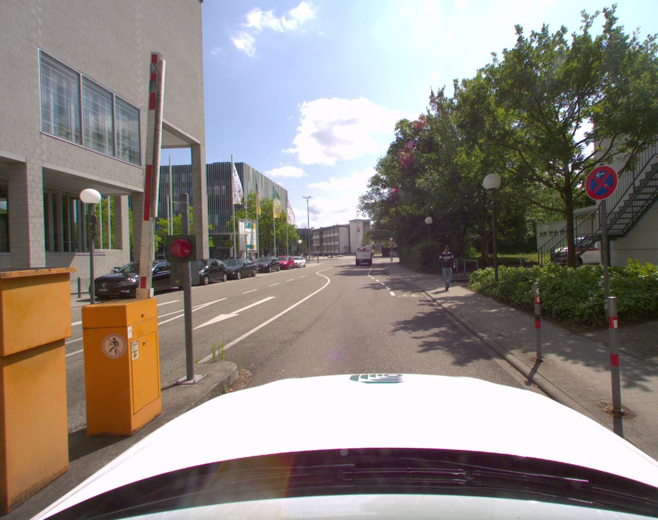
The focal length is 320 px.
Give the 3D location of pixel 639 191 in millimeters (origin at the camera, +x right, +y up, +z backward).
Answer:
(12181, 2650, -11100)

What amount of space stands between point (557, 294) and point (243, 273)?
2077cm

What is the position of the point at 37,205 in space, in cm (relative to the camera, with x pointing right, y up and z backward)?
(-988, 189, -1265)

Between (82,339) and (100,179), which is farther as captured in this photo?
(100,179)

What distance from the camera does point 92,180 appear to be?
14.9m

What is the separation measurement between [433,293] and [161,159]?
9.73m

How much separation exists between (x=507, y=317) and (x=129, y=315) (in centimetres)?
655

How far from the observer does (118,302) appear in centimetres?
283

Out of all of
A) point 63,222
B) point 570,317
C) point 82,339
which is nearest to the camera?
point 570,317

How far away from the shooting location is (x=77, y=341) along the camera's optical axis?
672 centimetres

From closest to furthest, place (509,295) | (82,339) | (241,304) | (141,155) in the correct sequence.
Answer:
(141,155), (82,339), (509,295), (241,304)

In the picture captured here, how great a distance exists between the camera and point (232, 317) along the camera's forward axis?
27.9 feet

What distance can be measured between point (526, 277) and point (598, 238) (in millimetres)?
7091

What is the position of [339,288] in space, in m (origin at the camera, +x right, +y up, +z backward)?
(0.57, -1.23, -14.45)

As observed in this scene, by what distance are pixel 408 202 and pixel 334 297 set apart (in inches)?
737

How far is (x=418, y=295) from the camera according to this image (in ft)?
36.3

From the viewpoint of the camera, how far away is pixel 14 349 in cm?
646

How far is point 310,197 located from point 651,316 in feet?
235

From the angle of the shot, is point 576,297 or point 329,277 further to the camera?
point 329,277

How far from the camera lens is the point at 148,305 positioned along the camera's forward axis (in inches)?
119

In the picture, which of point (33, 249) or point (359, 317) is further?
point (33, 249)

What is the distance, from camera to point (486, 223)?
81.7ft

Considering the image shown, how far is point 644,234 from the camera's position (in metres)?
11.0
